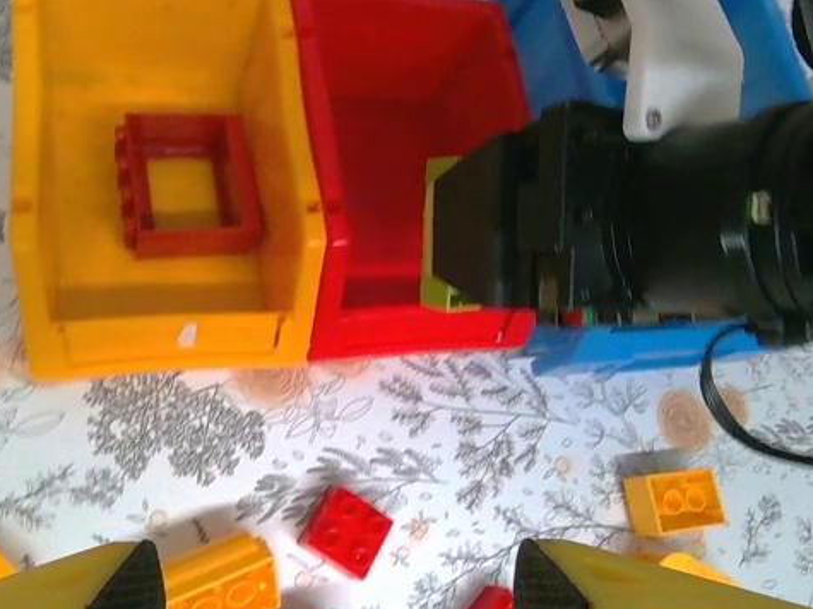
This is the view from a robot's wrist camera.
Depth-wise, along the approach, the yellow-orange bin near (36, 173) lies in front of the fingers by 0.18 metres.
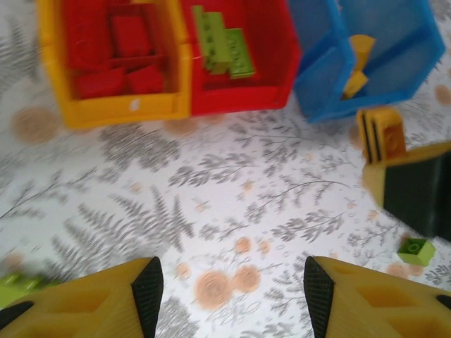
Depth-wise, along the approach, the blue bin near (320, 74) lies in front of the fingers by 0.26 metres.
